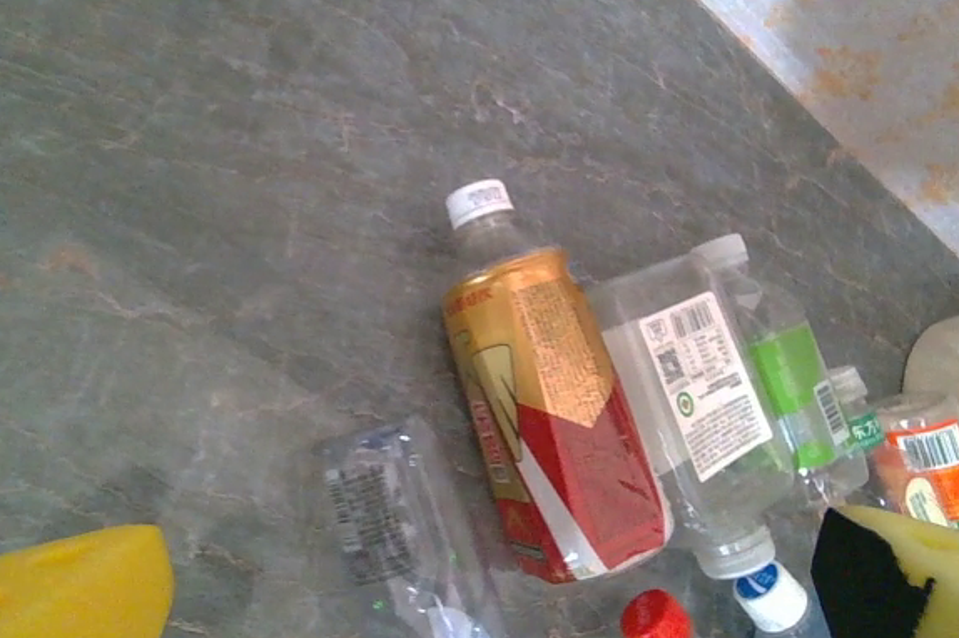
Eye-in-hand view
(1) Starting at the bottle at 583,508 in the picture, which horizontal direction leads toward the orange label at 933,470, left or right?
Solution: right
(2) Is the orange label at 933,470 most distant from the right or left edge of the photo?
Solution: left
